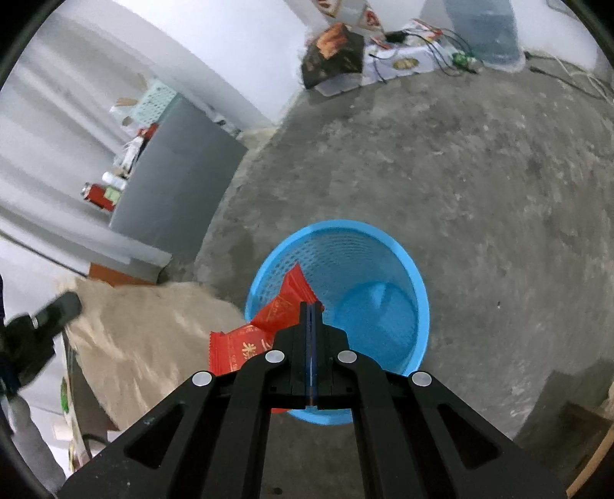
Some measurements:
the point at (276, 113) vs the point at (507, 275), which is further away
The point at (276, 113).

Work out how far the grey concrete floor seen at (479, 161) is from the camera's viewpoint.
410 millimeters.

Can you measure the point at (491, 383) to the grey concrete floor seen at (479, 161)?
458 millimeters.

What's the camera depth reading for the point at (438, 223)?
434 millimeters.

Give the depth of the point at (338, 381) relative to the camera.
68 millimeters.

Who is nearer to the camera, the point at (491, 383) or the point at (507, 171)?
The point at (491, 383).

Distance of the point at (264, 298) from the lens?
353 millimeters.

